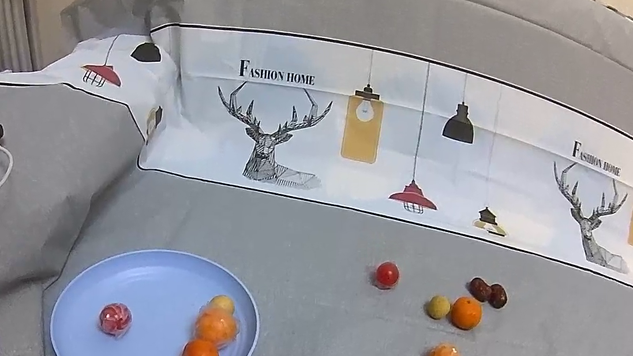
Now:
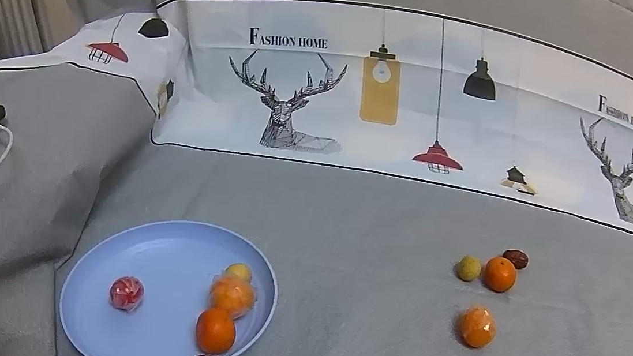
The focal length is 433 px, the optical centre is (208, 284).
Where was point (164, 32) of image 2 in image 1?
[156, 57]
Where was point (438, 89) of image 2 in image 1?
[418, 130]
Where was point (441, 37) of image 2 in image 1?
[425, 80]
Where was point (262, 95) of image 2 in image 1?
[248, 127]
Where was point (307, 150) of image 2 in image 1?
[288, 184]
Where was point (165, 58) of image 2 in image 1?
[155, 84]
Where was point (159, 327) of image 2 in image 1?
[146, 353]
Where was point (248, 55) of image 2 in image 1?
[237, 87]
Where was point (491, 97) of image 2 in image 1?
[469, 140]
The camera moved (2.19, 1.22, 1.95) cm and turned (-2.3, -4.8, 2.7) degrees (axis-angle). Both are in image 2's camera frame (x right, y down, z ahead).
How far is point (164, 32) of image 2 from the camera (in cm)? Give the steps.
Match in image 1: (156, 57)
Lens distortion: too large to triangulate
Depth by eye: about 65.6 cm
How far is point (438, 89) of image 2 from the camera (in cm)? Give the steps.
Match in image 1: (418, 130)
Lens distortion: too large to triangulate
Depth by eye: about 56.6 cm
